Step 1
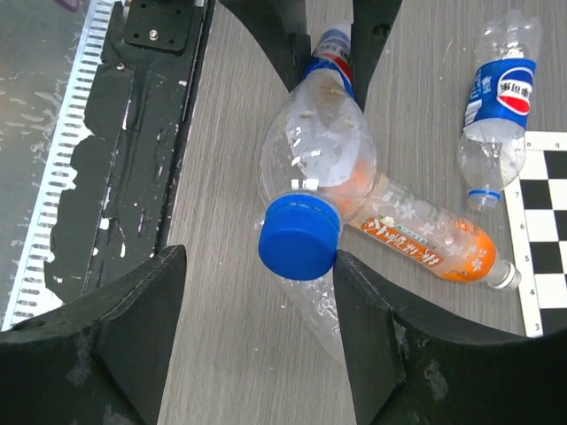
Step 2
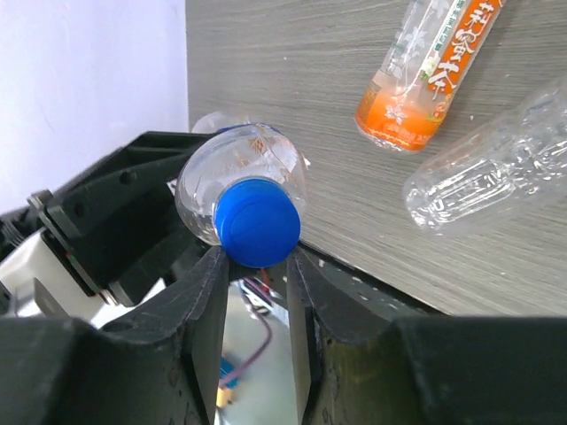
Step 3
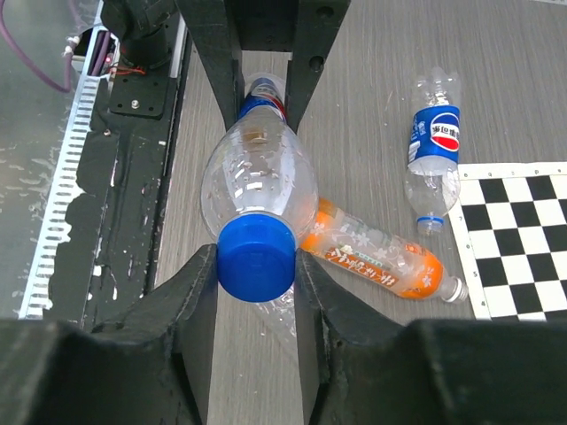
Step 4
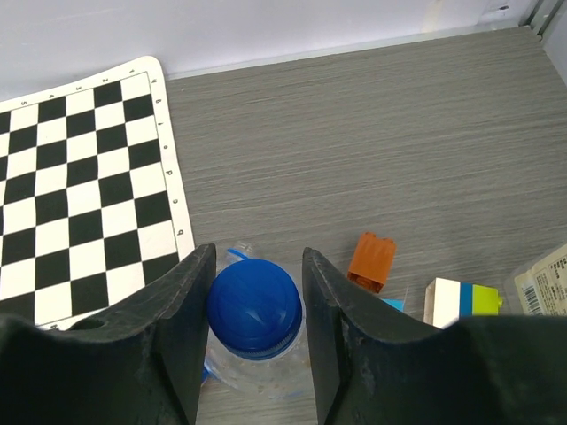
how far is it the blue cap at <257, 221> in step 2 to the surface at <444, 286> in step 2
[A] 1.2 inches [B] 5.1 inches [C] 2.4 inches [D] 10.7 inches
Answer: [D] 10.7 inches
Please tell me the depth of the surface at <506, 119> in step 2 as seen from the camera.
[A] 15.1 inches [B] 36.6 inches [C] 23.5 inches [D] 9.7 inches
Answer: [D] 9.7 inches
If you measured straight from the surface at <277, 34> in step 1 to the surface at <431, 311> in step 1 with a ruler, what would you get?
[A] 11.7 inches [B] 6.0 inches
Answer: [B] 6.0 inches
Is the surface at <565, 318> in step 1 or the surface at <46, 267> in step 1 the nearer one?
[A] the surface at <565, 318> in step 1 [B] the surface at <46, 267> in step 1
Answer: [B] the surface at <46, 267> in step 1
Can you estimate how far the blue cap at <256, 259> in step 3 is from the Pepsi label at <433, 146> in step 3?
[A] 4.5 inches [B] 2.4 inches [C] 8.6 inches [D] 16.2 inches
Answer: [D] 16.2 inches
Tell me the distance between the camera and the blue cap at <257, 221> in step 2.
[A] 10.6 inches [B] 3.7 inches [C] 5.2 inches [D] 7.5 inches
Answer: [C] 5.2 inches
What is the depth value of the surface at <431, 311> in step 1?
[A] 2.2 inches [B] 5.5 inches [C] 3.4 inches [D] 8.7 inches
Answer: [C] 3.4 inches
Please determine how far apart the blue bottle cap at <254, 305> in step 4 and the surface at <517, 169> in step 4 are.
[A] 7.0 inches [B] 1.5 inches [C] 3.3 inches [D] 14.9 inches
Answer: [D] 14.9 inches
